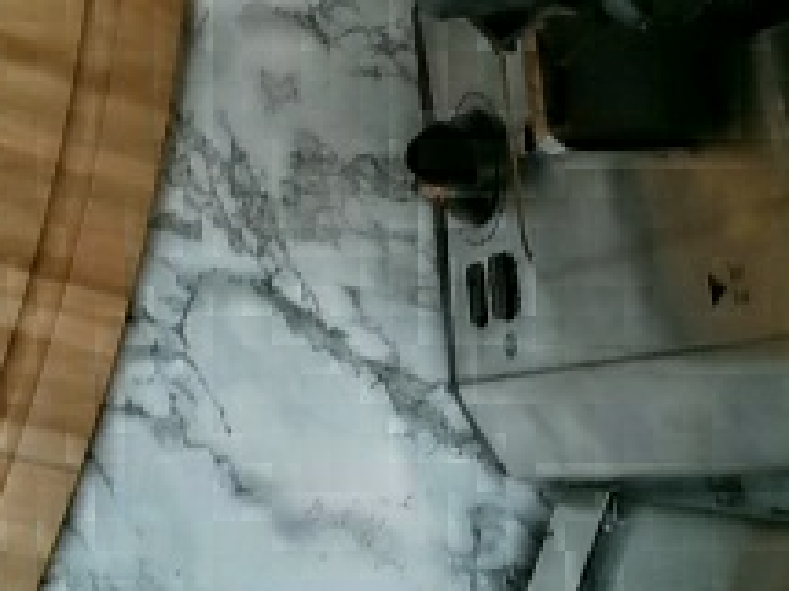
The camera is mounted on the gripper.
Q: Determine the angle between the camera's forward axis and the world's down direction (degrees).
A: 21
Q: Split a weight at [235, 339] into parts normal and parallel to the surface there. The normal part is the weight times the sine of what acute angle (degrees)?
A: 90
